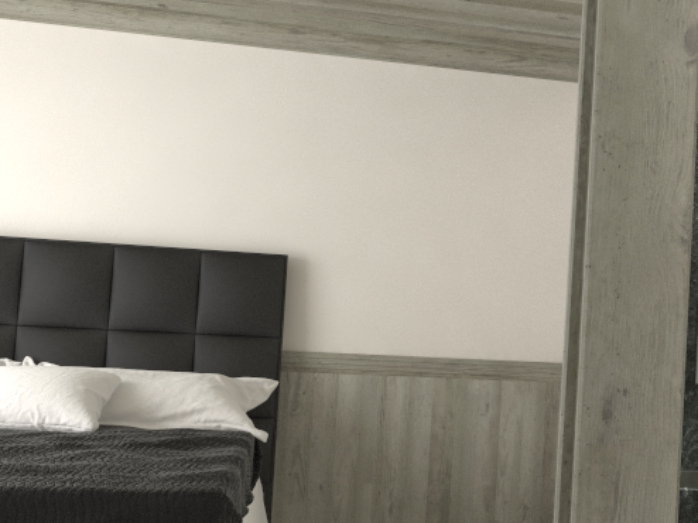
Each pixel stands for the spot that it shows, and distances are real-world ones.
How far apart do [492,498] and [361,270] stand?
55.0 inches

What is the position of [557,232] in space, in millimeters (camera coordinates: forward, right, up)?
(6718, 1113, 161)

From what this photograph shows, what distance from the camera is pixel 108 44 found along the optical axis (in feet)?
21.9

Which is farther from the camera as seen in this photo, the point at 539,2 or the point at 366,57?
the point at 366,57

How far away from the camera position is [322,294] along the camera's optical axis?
6.66 meters

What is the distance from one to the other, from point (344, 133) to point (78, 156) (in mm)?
1277

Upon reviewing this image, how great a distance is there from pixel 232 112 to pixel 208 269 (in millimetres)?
822

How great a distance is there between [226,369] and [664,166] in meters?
4.84

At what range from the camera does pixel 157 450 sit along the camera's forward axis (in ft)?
16.0

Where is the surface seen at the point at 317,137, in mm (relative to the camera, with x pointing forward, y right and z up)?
(6702, -151, 642)

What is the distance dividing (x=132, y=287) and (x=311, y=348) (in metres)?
0.91

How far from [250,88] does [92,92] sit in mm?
745

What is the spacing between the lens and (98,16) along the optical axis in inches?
260

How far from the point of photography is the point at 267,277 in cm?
653

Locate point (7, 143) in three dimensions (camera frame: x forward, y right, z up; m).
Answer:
(6.65, -1.59, 0.57)

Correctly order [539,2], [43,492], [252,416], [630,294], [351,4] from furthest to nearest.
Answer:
[252,416] > [351,4] > [539,2] > [43,492] > [630,294]

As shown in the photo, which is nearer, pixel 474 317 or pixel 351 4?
pixel 351 4

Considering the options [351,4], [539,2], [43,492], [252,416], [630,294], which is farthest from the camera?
[252,416]

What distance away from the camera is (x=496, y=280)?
22.0 ft

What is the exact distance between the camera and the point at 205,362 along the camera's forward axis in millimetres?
6468

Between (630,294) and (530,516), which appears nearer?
(630,294)

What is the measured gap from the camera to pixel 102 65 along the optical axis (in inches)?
263

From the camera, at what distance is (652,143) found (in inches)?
70.3
